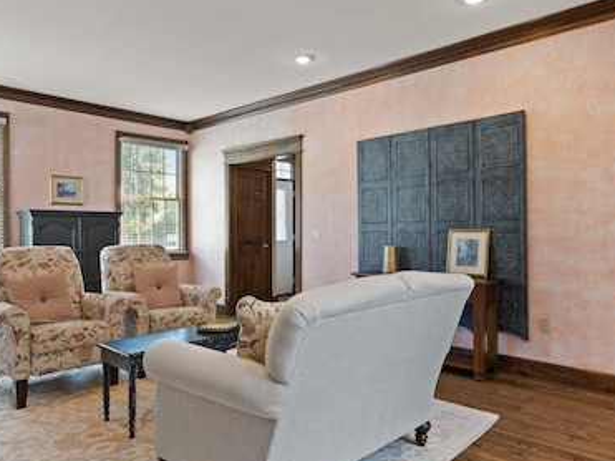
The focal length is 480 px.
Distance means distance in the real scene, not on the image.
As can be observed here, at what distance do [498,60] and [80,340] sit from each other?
3740 millimetres

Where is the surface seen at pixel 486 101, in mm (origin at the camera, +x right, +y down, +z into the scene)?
(1422, -1025, 3900)

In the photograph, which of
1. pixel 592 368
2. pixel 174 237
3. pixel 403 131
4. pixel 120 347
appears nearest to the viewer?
pixel 120 347

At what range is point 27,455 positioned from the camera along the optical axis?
94.5 inches

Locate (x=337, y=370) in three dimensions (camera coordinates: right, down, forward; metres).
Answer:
(0.11, 0.52, 1.80)

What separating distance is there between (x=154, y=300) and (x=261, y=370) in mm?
2629

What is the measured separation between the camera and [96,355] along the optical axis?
338cm

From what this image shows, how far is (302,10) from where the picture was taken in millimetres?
3375

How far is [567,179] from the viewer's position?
3.50 m

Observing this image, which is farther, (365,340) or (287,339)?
(365,340)

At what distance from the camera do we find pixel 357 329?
1.78 metres

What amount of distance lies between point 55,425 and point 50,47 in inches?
117

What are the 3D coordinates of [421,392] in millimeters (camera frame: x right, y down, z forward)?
(568, 809, 2438)

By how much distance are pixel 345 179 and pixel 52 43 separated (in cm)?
284

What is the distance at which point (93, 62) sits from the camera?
4.30 metres

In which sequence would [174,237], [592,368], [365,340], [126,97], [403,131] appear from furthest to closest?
[174,237]
[126,97]
[403,131]
[592,368]
[365,340]

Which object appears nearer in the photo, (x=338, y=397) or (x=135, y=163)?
(x=338, y=397)

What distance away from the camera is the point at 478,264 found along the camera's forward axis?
384 centimetres

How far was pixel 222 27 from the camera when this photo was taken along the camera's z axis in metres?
3.62

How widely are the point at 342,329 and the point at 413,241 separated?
272 cm

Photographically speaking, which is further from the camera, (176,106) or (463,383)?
(176,106)

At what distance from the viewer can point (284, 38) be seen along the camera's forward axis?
12.7 feet

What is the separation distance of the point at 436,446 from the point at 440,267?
1832 millimetres
